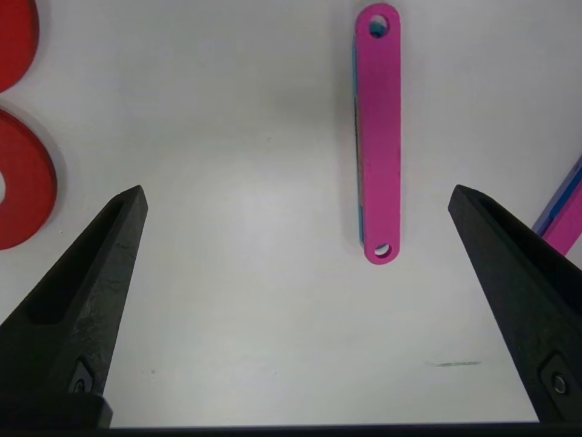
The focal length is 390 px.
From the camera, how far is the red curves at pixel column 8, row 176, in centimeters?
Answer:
17.1 cm
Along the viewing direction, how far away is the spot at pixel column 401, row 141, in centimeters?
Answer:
20.5 cm
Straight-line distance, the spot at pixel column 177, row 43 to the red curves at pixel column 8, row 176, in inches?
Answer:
3.9 in
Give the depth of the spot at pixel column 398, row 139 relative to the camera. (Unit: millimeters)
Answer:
195 mm
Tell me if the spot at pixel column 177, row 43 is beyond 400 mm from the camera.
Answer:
nope
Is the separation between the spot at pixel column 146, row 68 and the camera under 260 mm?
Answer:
yep
